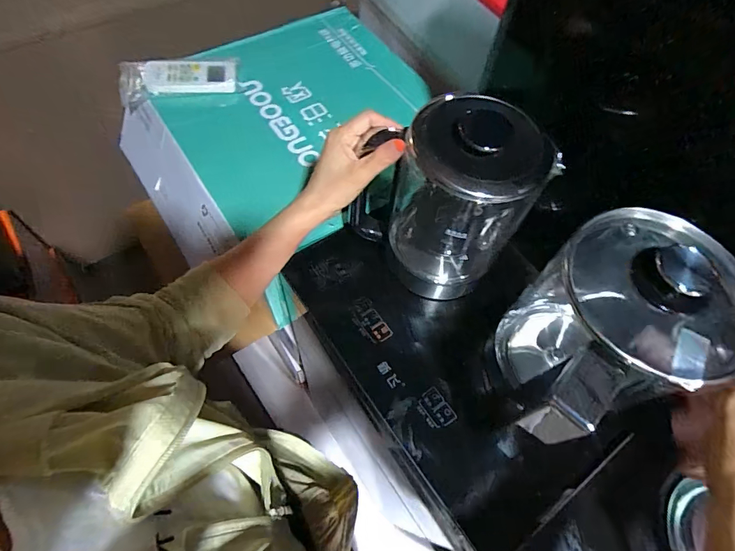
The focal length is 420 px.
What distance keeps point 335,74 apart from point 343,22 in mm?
104

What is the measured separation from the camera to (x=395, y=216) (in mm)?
487

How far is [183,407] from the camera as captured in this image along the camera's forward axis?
8.36 inches

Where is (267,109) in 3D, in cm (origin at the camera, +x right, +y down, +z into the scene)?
(-15.5, -25.6, 64.0)

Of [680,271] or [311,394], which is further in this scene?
[311,394]

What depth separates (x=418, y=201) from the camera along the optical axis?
470 mm

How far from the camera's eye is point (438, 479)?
1.10 m

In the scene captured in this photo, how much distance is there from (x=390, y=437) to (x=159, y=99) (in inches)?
38.80

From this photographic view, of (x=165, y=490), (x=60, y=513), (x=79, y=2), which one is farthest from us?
(x=79, y=2)

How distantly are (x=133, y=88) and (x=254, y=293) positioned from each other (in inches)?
16.07

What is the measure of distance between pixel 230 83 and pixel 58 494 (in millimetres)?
590

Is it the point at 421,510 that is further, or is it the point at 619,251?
the point at 421,510

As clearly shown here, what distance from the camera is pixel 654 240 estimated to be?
314mm

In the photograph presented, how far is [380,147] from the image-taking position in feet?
1.26

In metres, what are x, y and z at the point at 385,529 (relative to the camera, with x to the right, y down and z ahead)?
(0.053, 0.739, 1.207)

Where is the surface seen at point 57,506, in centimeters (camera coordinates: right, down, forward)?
(-13.9, 10.3, 18.6)

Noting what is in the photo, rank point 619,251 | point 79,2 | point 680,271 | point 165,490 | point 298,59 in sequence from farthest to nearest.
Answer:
1. point 79,2
2. point 298,59
3. point 619,251
4. point 680,271
5. point 165,490

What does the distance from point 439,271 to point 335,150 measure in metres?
0.19

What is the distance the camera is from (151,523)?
8.86 inches

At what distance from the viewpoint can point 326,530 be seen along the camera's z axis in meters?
0.46

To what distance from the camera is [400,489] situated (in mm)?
1125

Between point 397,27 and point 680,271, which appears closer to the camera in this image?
point 680,271

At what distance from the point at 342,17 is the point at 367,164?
1.624 ft
